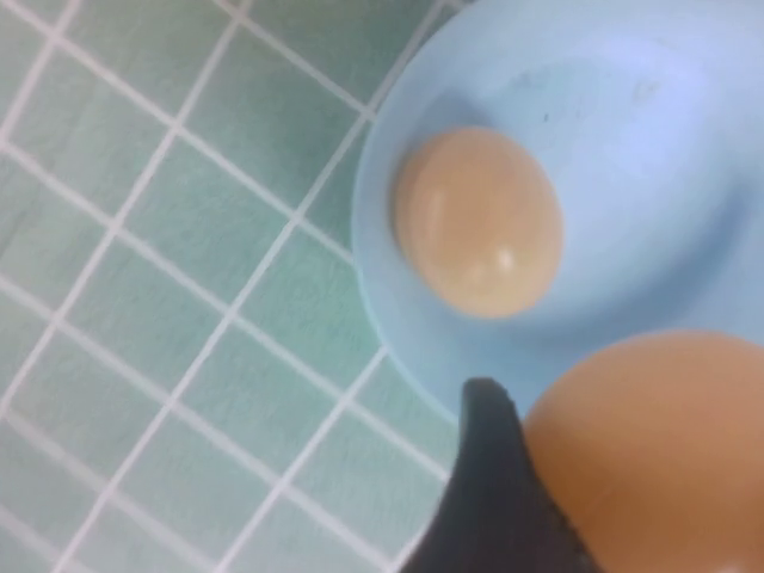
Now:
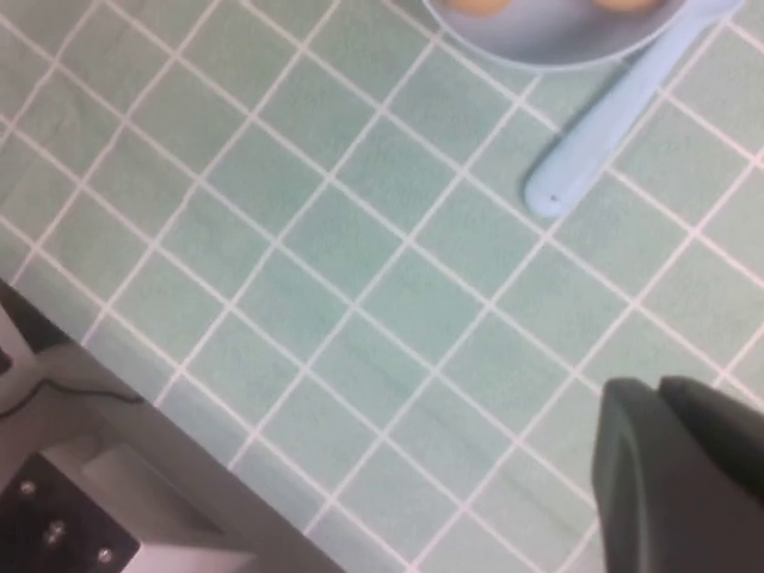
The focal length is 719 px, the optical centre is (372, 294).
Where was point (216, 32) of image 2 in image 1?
[110, 292]
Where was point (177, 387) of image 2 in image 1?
out of view
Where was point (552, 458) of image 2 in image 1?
out of view
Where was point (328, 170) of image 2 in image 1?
[281, 474]
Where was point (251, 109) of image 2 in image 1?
[169, 394]
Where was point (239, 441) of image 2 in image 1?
out of view
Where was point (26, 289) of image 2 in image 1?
out of view
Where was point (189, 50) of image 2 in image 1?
[75, 315]
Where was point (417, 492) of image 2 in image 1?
out of view
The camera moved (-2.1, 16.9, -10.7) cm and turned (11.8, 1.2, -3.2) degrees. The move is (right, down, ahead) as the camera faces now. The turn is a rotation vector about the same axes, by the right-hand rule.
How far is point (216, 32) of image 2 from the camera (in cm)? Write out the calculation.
Same point in image 1: (110, 292)
Lens distortion: small
With the camera's turn undone = (110, 292) rotated by (-11.8, -1.2, 3.2) degrees = (84, 427)
Disparity in y = 427 - 32 = 395 px
Pixels from centre = 427 - 294 = 133 px
Depth = (focal length * move down - pixels from centre * move ahead) / disparity = (719 * 16.9 - 133 * (-10.7)) / 395 = (12151.1 - (-1423.1)) / 395 = 13574.2 / 395 = 34.4 cm
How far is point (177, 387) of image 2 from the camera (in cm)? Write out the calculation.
Same point in image 1: out of view, so can't triangulate
Depth ≈ 35.1 cm
